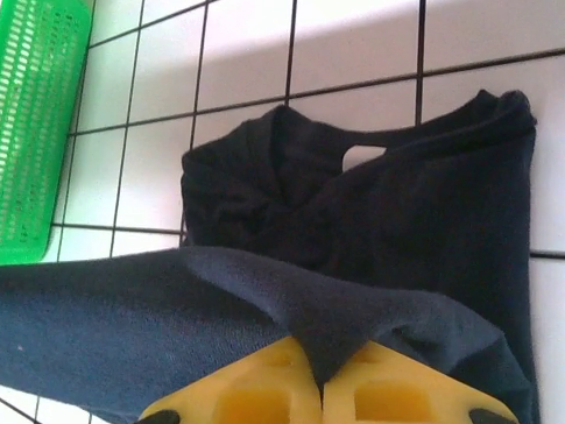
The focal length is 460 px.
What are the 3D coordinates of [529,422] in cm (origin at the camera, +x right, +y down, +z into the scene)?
(10.9, 9.3, 19.9)

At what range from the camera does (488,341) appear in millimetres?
187

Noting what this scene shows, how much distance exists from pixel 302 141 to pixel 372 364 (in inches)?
9.38

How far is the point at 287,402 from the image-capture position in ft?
0.228

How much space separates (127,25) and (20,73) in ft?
0.370

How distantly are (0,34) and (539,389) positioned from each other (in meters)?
0.500

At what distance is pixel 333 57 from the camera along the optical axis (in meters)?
0.301

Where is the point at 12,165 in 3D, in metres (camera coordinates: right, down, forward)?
(-0.263, -0.045, 0.461)

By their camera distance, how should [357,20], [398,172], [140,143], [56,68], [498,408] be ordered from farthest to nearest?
[56,68], [140,143], [357,20], [398,172], [498,408]

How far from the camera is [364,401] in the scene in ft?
0.230

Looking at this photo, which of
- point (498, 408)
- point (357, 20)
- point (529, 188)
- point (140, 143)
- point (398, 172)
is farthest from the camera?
point (140, 143)

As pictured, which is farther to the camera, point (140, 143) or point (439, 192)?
point (140, 143)

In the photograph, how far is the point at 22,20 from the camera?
0.444 metres

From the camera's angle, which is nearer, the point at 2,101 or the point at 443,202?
the point at 443,202

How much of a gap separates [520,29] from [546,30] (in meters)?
0.013

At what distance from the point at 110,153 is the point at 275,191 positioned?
0.230 metres

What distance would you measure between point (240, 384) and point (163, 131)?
0.367 m

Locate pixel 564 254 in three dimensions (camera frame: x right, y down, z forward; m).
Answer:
(0.130, 0.020, 0.205)

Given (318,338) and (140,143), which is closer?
(318,338)

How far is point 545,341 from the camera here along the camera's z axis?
20.6 centimetres

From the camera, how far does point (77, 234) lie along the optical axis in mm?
485

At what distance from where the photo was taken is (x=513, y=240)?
21.4 cm

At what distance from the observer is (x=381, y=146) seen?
0.889 feet
